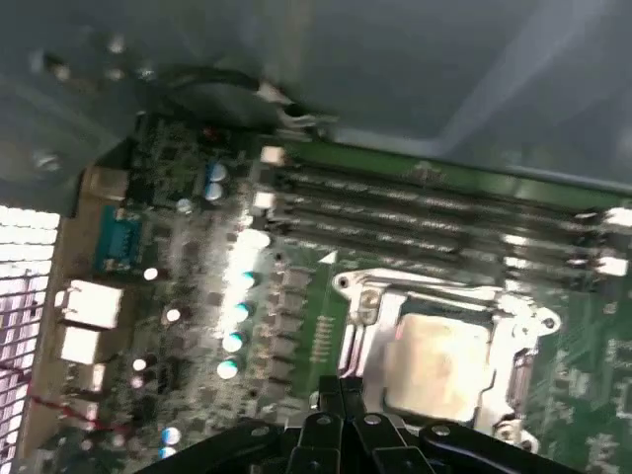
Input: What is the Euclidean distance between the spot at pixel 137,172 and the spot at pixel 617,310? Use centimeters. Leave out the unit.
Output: 23.2
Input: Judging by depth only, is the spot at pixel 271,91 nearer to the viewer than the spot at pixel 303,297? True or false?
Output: True.
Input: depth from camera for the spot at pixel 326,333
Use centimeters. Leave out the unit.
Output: 18.3
